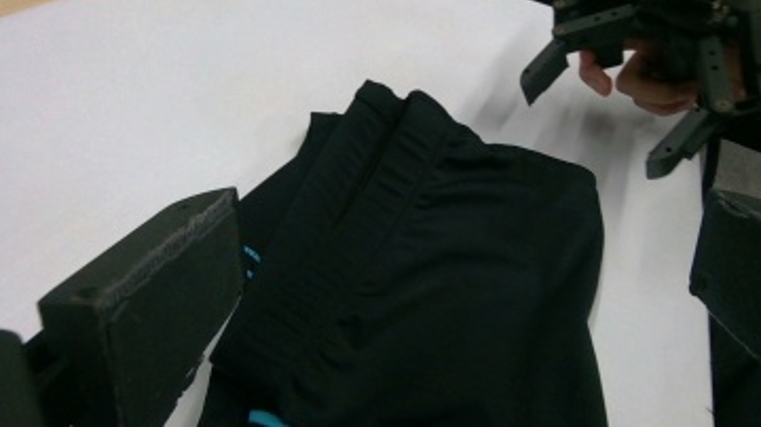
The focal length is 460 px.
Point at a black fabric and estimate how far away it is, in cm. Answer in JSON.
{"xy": [406, 324], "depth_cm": 19.7}
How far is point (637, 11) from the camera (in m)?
0.278
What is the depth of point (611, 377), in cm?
21.5
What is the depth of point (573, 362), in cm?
20.0
